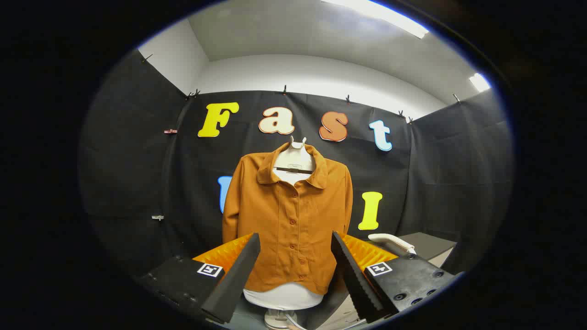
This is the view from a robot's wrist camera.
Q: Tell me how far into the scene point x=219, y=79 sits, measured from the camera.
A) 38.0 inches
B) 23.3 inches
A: A
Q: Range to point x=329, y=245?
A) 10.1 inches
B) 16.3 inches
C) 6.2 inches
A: B
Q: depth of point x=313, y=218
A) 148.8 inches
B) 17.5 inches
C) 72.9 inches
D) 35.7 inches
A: B
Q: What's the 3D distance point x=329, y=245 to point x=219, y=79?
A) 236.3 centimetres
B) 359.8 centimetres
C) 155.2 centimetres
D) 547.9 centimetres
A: C
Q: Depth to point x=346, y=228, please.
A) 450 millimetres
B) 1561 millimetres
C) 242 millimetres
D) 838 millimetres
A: A
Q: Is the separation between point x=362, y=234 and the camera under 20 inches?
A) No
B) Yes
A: A
